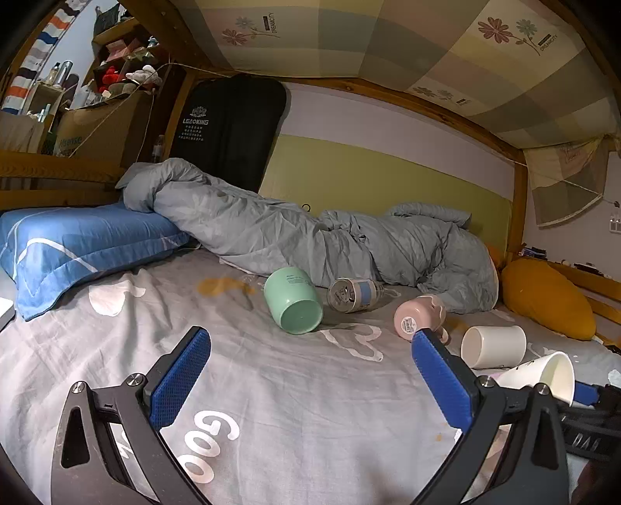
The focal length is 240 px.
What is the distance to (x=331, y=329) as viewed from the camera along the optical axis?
1.327ft

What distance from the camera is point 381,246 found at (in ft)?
2.42

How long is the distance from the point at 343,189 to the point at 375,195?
0.16m

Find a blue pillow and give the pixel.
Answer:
(78,245)

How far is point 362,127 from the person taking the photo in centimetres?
100.6

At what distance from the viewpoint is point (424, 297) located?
437 millimetres

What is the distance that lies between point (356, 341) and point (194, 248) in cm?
59.8

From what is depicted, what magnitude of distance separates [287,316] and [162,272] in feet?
1.07

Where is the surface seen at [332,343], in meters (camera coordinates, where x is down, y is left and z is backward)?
(0.131, -0.037, -0.353)

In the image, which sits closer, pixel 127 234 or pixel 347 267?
pixel 127 234

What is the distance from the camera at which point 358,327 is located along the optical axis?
0.43 m

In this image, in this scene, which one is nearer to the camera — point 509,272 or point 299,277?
point 299,277

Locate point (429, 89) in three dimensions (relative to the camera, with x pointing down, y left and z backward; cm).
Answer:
(-73.7, -52.6, -74.5)

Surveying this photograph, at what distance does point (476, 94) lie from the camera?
1.947ft

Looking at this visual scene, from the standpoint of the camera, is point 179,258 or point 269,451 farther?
point 179,258

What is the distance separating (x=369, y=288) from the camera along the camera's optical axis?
1.735 ft

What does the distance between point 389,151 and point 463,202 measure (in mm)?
494

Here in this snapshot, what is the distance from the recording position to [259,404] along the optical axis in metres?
0.19
